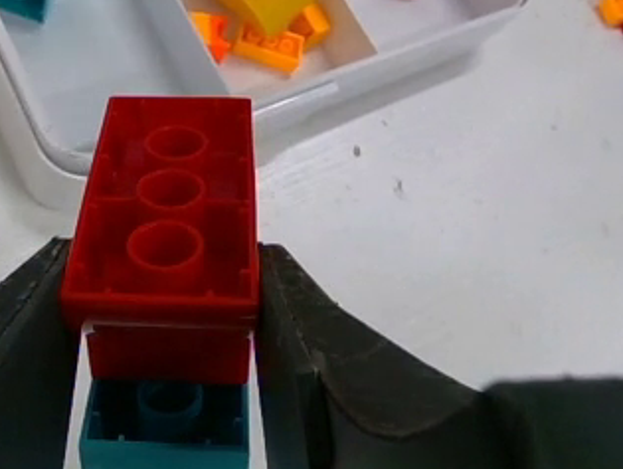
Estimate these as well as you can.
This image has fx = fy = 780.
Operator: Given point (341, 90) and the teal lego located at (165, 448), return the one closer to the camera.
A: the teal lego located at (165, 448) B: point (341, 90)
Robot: A
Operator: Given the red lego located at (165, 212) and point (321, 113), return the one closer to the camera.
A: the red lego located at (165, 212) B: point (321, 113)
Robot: A
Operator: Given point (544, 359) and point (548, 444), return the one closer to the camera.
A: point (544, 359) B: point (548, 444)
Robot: B
